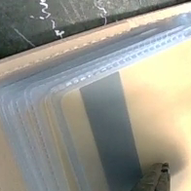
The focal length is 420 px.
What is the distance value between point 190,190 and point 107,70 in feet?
0.209

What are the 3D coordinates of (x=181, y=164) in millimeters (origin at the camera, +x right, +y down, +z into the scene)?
(32, 25, 151)

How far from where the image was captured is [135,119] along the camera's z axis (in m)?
0.136

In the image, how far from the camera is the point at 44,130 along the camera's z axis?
12.8cm

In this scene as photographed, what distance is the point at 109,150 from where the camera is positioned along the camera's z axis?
137 millimetres

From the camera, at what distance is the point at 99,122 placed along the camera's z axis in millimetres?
132

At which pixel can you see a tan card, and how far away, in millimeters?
(165, 109), 139 millimeters

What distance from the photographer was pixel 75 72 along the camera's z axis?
0.127 metres

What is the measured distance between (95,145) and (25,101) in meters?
0.025

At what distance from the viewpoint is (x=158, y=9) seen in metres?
0.140

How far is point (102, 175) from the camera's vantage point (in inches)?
5.50

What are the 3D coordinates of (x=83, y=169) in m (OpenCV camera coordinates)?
(-0.003, 0.023, 0.136)

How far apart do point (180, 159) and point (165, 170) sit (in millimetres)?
14

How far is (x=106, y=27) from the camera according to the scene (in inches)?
5.32

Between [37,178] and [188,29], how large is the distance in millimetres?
67
